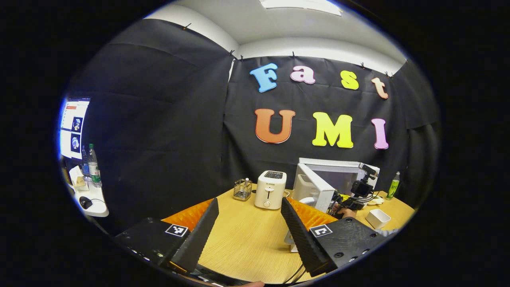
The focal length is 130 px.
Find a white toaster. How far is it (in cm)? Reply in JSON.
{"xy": [271, 180], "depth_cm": 47.4}
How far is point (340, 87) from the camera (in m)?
0.79
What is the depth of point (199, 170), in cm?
81.5
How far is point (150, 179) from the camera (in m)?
0.54
